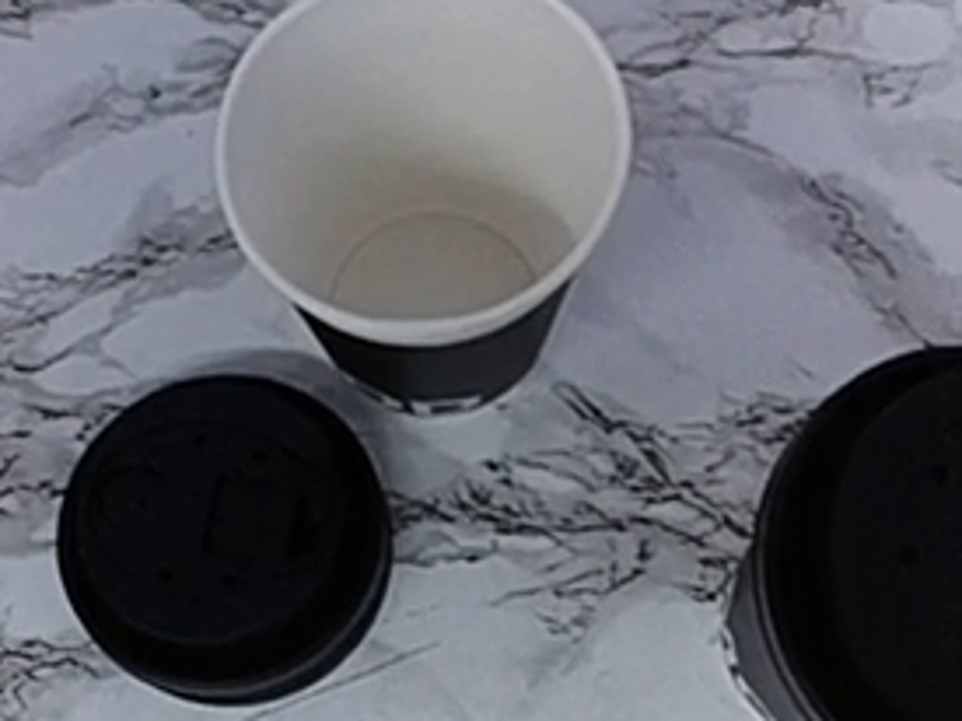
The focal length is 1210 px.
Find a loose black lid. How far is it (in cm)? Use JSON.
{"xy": [225, 537], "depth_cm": 30.2}
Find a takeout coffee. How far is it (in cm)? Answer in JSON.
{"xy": [960, 565], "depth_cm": 20.5}
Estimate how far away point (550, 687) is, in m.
0.31
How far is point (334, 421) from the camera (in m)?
0.32
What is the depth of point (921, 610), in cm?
20.3
